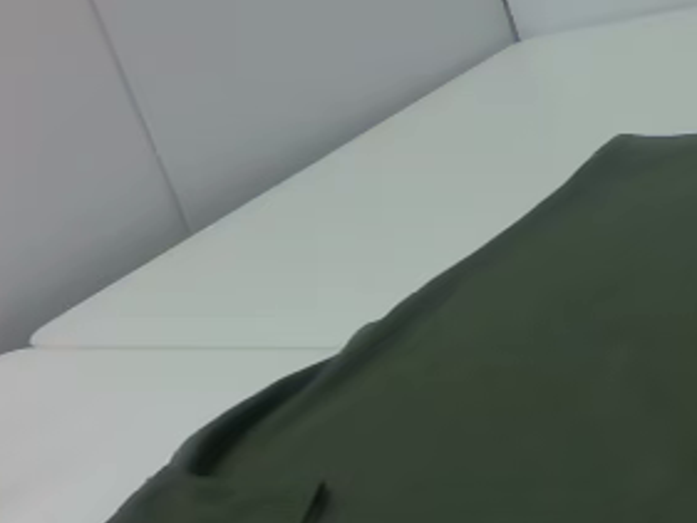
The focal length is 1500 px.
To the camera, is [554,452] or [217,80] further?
[217,80]

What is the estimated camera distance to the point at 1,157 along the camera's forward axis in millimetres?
1088

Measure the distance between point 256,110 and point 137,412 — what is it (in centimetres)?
46.2

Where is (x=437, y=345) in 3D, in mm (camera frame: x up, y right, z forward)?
(-40, 43, 716)

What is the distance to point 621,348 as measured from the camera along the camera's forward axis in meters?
0.63

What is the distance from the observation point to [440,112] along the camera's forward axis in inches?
48.38

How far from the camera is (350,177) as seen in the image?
114.1 centimetres

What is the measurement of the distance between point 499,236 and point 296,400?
186 mm

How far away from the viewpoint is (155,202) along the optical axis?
3.829ft

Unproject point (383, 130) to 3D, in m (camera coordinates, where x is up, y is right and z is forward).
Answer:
(0.110, 0.029, 1.254)

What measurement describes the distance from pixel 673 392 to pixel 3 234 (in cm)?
63.9

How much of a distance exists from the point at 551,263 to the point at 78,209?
473mm

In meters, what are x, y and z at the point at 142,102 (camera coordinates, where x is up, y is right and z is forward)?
(0.121, -0.156, 1.157)

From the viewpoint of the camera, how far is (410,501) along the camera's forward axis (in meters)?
0.57

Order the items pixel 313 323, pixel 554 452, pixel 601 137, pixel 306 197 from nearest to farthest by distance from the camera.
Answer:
pixel 554 452, pixel 313 323, pixel 601 137, pixel 306 197

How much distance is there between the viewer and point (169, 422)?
0.78 meters

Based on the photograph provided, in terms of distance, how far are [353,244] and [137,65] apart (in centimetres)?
28.9

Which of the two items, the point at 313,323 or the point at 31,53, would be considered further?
the point at 31,53

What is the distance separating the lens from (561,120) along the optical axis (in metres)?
1.06

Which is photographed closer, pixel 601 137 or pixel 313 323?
pixel 313 323

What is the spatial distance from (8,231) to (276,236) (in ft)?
0.64

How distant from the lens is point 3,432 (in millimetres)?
865

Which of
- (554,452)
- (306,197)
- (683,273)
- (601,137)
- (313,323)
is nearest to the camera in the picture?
(554,452)
